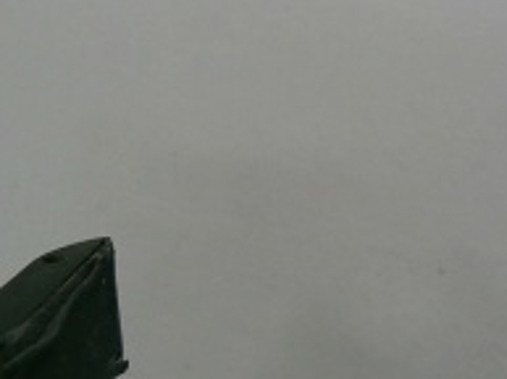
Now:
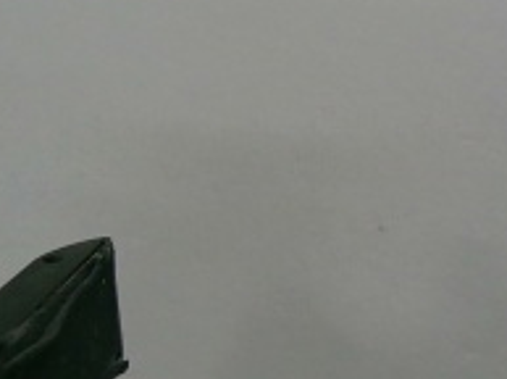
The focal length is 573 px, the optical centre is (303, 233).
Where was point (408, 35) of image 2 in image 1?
[465, 85]
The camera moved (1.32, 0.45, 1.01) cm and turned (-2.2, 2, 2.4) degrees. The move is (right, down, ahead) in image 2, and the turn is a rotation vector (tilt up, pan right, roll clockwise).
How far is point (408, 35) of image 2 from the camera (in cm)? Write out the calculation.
In image 1: (465, 85)
Lens distortion: small
Without the rotation = (465, 85) rotated by (2.2, -2, -2.4) degrees = (438, 56)
Parallax in x = 438 - 408 = 30 px
Pixels from centre = 438 - 303 = 135 px
Depth = (focal length * move right - pixels from centre * move ahead) / parallax = (573 * 1.32 - 135 * 1.01) / 30 = (756.36 - 136.35) / 30 = 620.01 / 30 = 20.7 cm
